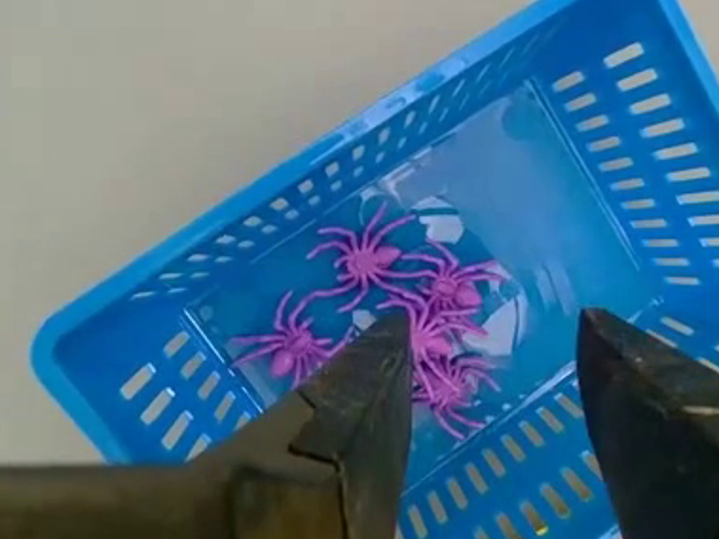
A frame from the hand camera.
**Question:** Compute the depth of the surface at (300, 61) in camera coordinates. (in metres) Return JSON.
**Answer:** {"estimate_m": 0.175}

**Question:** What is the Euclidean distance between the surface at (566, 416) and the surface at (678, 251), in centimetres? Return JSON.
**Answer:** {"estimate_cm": 5.9}

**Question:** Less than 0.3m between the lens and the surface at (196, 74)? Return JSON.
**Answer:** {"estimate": true}

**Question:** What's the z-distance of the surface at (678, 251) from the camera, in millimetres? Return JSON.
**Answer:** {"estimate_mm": 171}

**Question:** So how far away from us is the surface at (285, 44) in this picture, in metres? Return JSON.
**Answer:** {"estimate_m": 0.174}

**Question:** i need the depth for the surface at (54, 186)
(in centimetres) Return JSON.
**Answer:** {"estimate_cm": 17.4}

